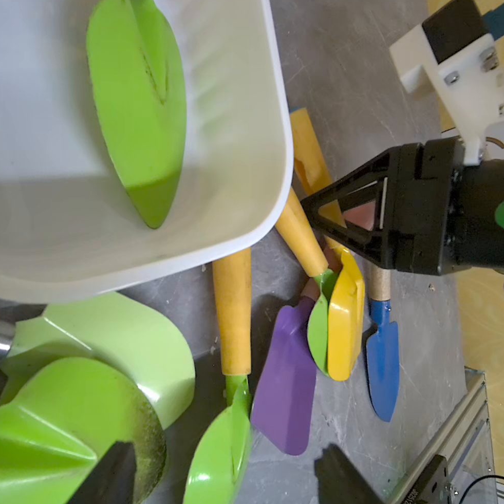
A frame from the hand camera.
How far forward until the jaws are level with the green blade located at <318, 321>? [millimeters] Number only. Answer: 146
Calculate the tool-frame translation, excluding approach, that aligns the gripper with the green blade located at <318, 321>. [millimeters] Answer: right: 74 and down: 58
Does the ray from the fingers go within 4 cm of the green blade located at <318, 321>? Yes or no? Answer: no
